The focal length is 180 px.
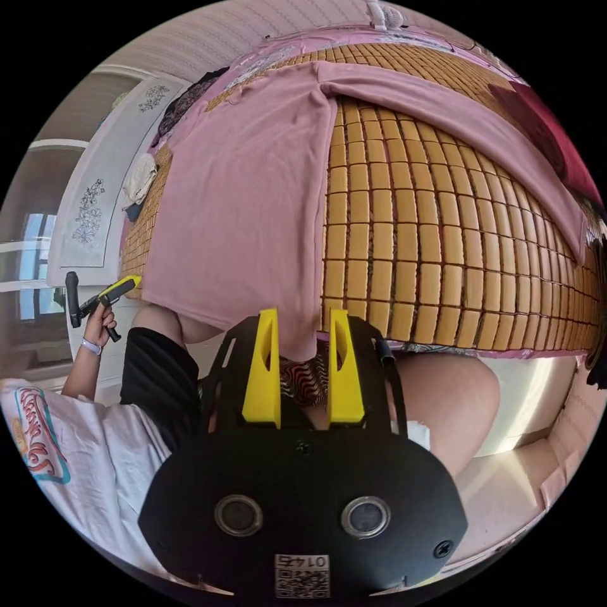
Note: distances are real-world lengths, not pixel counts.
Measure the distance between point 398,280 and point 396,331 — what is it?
0.163ft

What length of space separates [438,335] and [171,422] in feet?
1.37

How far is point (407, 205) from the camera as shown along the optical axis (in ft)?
0.46

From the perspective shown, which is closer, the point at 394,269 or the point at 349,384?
the point at 349,384

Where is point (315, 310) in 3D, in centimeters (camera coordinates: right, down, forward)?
(1.1, 0.0, 19.1)

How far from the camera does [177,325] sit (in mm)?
400

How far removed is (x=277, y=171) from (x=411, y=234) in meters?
0.19

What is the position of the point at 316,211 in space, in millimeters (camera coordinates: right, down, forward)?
(12, -110, 179)

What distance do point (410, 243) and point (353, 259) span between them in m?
0.06

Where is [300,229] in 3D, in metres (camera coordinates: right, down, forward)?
(-0.006, -0.092, 0.191)

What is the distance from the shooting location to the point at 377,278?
0.16 m

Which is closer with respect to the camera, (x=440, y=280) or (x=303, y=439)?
(x=303, y=439)

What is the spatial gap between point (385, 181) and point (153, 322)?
55.3 cm

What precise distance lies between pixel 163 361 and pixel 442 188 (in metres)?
0.54

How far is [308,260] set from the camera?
0.616ft

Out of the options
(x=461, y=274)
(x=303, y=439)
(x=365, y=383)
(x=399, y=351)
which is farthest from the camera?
(x=399, y=351)

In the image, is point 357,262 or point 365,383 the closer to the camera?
point 365,383

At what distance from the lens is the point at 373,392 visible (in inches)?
2.57

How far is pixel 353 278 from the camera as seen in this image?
0.17 m

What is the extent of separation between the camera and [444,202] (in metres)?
0.12

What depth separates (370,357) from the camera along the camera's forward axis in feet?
0.26

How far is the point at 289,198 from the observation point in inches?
7.72

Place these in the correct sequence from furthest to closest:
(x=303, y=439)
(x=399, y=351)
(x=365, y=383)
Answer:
(x=399, y=351) > (x=365, y=383) > (x=303, y=439)
